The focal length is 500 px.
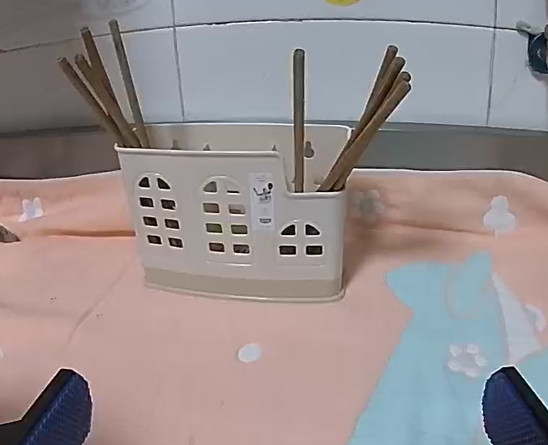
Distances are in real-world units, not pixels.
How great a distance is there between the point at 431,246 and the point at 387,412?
8.86 inches

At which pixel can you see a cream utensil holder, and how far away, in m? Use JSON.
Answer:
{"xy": [237, 224], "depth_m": 0.413}

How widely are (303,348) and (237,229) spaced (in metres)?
0.111

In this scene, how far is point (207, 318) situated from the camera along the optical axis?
42.9 centimetres

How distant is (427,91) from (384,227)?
0.498 feet

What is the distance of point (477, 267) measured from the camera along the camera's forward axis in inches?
18.64

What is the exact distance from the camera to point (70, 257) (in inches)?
20.36

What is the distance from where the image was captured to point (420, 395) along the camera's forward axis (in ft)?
1.105

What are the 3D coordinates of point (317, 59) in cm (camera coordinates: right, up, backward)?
(4.4, 16.6, -49.1)

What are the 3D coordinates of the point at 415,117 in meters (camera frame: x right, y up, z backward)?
(0.148, 0.111, -0.504)

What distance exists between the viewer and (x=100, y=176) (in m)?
0.558

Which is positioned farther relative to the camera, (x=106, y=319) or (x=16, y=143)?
(x=16, y=143)

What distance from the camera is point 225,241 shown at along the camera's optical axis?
425mm

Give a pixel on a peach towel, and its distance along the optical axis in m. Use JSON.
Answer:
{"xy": [204, 414], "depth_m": 0.333}

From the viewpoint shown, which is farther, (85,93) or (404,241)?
(404,241)

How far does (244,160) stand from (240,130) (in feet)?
0.227

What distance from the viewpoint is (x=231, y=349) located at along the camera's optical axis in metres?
0.392

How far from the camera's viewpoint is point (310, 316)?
0.425m

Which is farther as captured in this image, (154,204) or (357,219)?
(357,219)
